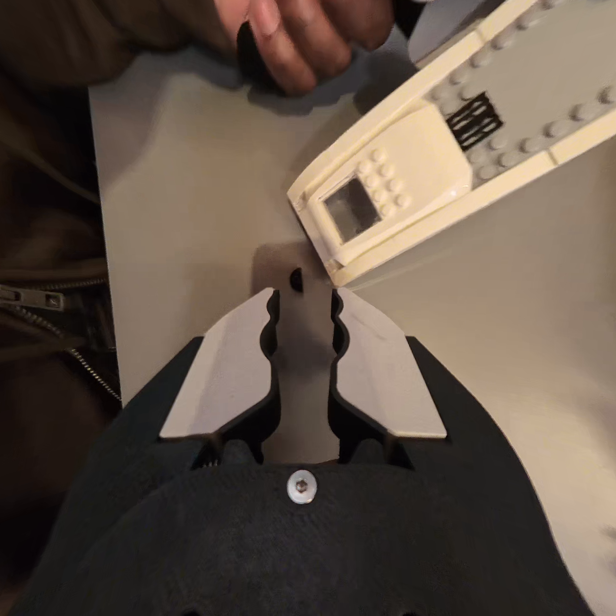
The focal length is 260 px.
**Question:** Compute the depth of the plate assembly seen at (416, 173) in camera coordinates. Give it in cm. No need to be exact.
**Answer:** From where the picture was taken, the plate assembly seen at (416, 173) is about 12 centimetres away.

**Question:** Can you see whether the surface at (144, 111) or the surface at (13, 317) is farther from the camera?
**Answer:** For the surface at (144, 111) versus the surface at (13, 317), the deeper object is the surface at (144, 111).

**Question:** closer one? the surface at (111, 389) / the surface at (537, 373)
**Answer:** Between the surface at (537, 373) and the surface at (111, 389), the nearer to the camera turns out to be the surface at (537, 373).

